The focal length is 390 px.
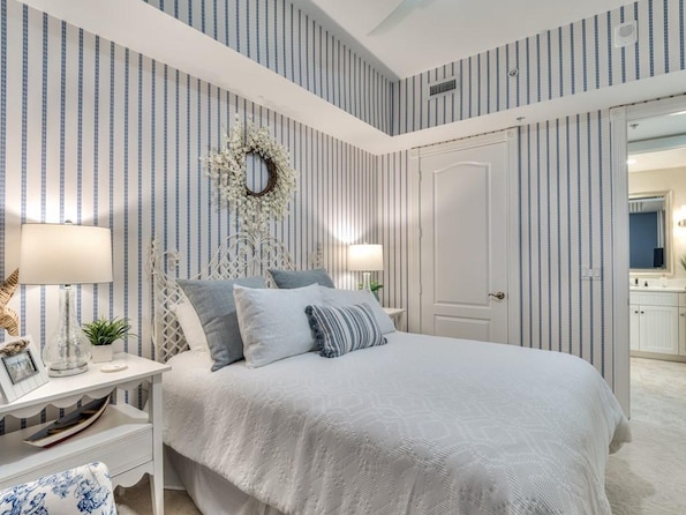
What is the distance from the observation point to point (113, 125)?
2099 mm

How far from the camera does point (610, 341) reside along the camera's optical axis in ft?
10.1

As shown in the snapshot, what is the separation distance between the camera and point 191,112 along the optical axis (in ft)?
8.14

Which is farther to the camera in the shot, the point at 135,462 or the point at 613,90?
the point at 613,90

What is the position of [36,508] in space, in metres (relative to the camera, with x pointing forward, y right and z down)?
(0.84, -0.67, 0.55)

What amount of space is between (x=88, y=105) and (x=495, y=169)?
313 cm

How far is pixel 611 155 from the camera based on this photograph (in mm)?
3048

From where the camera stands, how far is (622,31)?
8.74 ft

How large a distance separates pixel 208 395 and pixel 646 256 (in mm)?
5832

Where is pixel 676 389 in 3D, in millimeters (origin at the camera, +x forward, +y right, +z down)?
(3669, 3157, 1252)

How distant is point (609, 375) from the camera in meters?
3.06

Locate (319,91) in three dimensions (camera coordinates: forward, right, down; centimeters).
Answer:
(292, -17, -124)

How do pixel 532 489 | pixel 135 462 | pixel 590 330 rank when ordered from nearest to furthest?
pixel 532 489
pixel 135 462
pixel 590 330

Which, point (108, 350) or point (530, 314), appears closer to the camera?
point (108, 350)

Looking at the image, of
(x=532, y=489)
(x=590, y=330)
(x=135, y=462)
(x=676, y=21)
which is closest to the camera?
(x=532, y=489)

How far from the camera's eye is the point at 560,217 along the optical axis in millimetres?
3281

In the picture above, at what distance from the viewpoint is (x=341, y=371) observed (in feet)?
6.03

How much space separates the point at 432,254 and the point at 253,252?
1897mm

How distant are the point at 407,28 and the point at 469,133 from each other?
115 centimetres

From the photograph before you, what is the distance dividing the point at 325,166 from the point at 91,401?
8.28 feet

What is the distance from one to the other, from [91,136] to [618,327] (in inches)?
149

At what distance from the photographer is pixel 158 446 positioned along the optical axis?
1769 mm
